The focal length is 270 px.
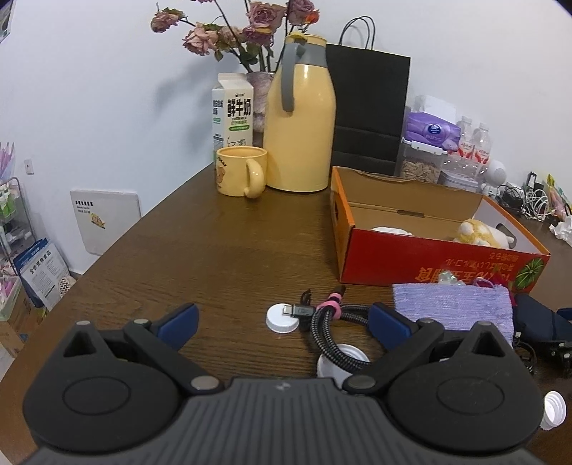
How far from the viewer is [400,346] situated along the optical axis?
76 mm

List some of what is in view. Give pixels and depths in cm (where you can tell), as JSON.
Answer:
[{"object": "yellow thermos", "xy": [300, 125], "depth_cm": 44.5}, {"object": "brown table", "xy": [215, 250], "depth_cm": 32.9}, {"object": "coiled braided cable", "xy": [333, 333]}, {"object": "white bottle cap", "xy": [282, 318], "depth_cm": 22.7}, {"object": "red cardboard box", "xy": [429, 258], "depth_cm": 25.6}, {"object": "purple cloth", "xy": [454, 308], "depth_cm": 18.1}]

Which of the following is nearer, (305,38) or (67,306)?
(67,306)

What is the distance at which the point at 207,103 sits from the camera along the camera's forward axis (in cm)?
67.8

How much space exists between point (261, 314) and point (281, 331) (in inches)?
1.18

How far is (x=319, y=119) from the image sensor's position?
0.447 metres

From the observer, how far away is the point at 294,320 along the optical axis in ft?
0.744

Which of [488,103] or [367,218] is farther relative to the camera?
[488,103]

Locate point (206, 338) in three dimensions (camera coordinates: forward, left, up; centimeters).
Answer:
(21.4, 6.8, -8.6)

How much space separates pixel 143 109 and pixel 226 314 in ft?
2.550

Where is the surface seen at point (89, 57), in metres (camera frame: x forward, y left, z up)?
(0.597, 0.705, 0.660)

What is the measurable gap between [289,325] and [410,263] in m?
0.144

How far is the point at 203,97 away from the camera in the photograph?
67.0 centimetres

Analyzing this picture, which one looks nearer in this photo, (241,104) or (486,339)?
(486,339)

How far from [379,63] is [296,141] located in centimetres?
28.9

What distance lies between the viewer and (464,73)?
515 mm

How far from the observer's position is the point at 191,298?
0.254 m

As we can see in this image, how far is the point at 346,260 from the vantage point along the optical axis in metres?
0.270
